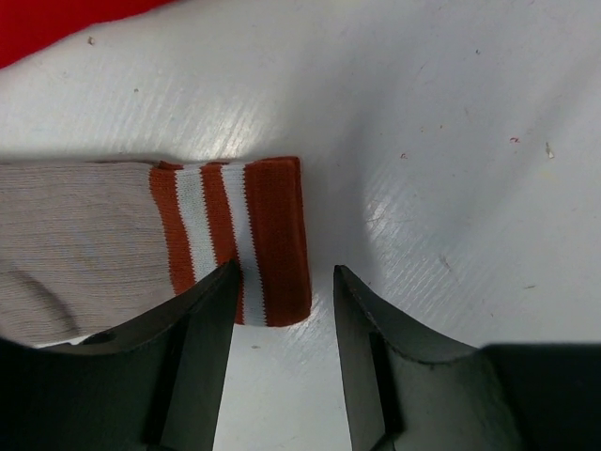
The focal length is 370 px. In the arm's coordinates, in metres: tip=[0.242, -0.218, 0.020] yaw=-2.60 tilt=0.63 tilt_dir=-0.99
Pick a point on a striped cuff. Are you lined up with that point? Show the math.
Striped cuff: pixel (223, 211)
Where the gripper would land, going straight down: (284, 271)
Gap right in the image ~ -0.022 m
Gap up in the image ~ 0.025 m
Image right, in the arm's axes = (cos(yaw), sin(yaw)) = (cos(-2.60), sin(-2.60)) = (-0.857, -0.516)
Image up, in the arm's axes = (-sin(yaw), cos(yaw)) = (0.516, -0.857)
Move = gap right * image right + gap up * image up = -0.022 * (-0.857, -0.516) + 0.025 * (0.516, -0.857) = (0.032, -0.010) m
New position = tip + move = (0.242, -0.218) + (0.032, -0.010) = (0.274, -0.228) m
Distance to move = sqrt(0.032**2 + (-0.010)**2) = 0.034 m
Lined up (within 0.02 m)? 0.034 >= 0.02, so no
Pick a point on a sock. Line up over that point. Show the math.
Sock: pixel (103, 240)
Where the gripper would land, going straight down: (284, 271)
Gap right in the image ~ -0.079 m
Gap up in the image ~ 0.009 m
Image right, in the arm's axes = (cos(yaw), sin(yaw)) = (cos(-2.60), sin(-2.60)) = (-0.857, -0.516)
Image up, in the arm's axes = (-sin(yaw), cos(yaw)) = (0.516, -0.857)
Move = gap right * image right + gap up * image up = -0.079 * (-0.857, -0.516) + 0.009 * (0.516, -0.857) = (0.072, 0.033) m
New position = tip + move = (0.242, -0.218) + (0.072, 0.033) = (0.314, -0.185) m
Distance to move = sqrt(0.072**2 + 0.033**2) = 0.079 m
Lined up before moving (within 0.02 m)? 0.079 >= 0.02, so no
